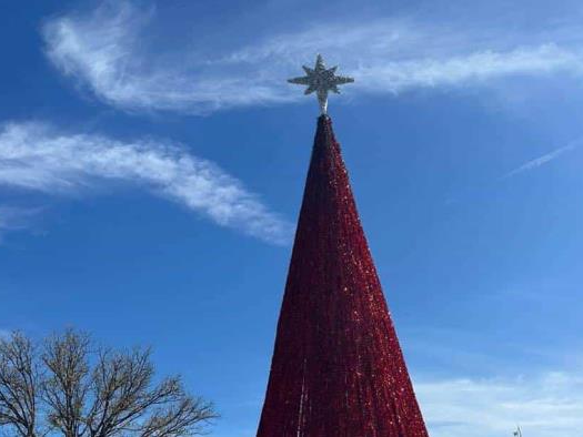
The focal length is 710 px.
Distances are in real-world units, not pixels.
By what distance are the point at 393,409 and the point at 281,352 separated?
248cm

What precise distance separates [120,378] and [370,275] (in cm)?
1366

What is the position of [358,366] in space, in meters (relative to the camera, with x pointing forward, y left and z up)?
(13.25, -1.25, -2.78)

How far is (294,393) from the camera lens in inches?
523

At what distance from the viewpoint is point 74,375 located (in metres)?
24.3

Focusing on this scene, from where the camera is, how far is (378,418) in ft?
42.0

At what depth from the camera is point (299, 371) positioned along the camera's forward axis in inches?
530

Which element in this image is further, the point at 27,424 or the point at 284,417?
the point at 27,424

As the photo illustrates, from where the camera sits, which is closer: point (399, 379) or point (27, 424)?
point (399, 379)

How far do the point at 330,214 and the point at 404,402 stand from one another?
410 cm

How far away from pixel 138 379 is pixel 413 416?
47.2ft

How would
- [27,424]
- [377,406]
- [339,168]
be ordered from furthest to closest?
[27,424] → [339,168] → [377,406]

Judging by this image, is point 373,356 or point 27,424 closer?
point 373,356

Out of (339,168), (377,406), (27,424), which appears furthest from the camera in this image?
(27,424)

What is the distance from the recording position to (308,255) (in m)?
14.7

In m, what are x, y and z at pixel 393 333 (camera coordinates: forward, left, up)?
(14.36, -2.07, -2.33)

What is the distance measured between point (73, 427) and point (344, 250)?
13577 mm

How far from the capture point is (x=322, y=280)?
1424cm

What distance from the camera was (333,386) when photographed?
13.0m

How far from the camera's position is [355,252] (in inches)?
578

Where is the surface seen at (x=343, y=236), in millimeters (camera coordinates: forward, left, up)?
(14728, -1086, -382)

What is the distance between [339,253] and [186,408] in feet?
46.5

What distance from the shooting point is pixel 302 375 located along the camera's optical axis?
13.4m
